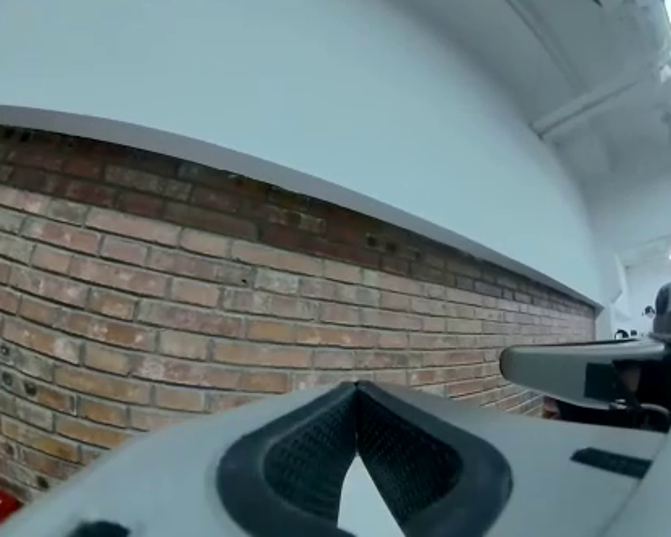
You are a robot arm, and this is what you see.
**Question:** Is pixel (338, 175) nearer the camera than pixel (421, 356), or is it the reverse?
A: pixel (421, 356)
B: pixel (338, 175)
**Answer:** B

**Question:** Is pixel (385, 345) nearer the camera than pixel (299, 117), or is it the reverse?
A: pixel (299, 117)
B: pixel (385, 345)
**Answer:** A

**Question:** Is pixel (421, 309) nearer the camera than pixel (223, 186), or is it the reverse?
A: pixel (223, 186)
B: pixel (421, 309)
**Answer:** A

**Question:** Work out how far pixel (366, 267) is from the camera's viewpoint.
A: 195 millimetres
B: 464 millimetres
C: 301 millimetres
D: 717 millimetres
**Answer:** D

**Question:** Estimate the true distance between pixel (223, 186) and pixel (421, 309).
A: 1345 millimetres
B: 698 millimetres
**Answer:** B

